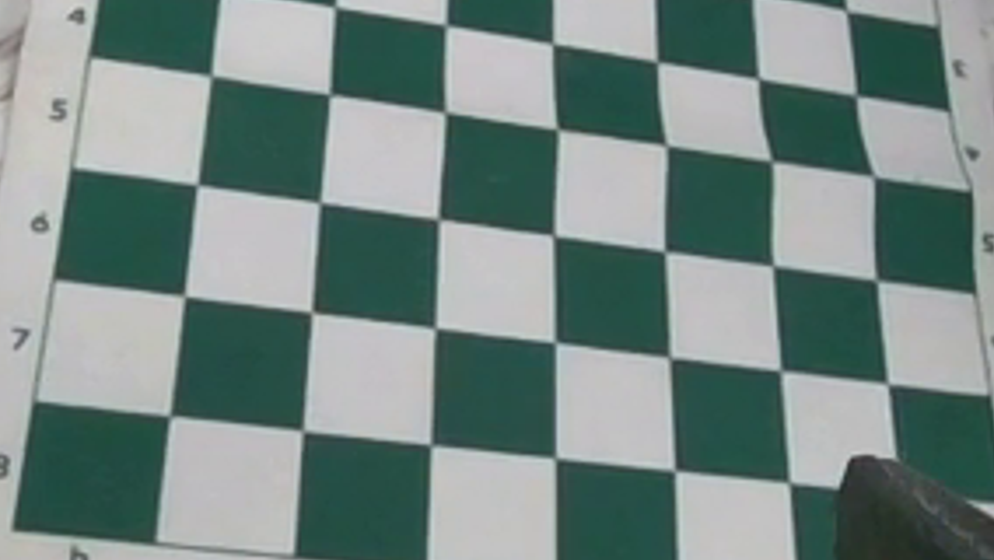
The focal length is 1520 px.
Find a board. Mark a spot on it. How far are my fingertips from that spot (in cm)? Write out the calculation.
Where the fingertips would meet: at (382, 494), depth ≈ 14.9 cm
Board: at (498, 246), depth ≈ 47.0 cm
Forward = object depth - fingertip depth = 47.0 - 14.9 = 32.1 cm
Right of the fingertips ≈ 2.0 cm
Down from the fingertips ≈ -3.6 cm
Total distance = √(forward² + right² + down²) = √(32.1² + 2.0² + (-3.6)²) = 32.4 cm
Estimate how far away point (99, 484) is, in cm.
40.8
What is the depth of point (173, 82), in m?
0.466
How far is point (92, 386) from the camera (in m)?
0.418
